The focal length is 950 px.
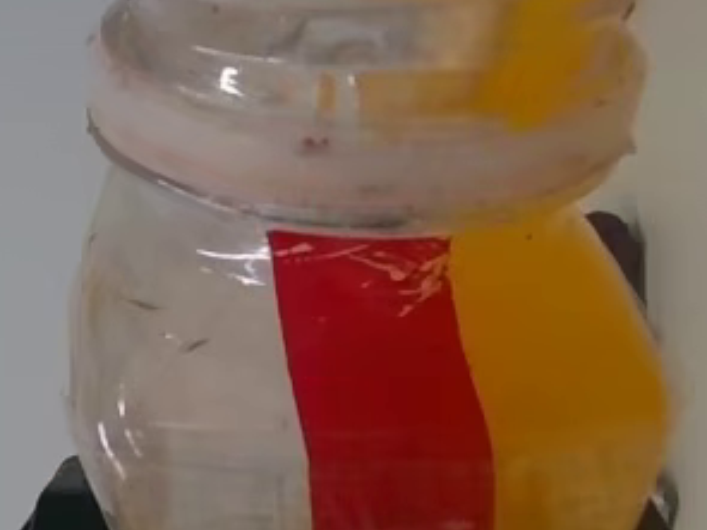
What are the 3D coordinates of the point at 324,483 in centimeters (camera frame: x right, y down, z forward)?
(-0.2, 1.4, 6.1)

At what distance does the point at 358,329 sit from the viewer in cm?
6.6

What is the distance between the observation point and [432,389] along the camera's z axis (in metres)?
0.065

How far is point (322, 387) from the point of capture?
65 millimetres

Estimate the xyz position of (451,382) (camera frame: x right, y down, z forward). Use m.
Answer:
(0.007, 0.008, 0.065)

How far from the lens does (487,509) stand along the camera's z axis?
6.2 cm

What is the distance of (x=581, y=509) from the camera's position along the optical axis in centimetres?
6.4

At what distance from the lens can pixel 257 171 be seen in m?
0.065

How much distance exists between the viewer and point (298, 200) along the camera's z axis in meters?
0.065

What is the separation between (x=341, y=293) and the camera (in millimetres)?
66

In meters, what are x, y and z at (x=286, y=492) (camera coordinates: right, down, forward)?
(-0.004, 0.015, 0.061)

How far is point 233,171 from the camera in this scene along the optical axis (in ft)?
0.214
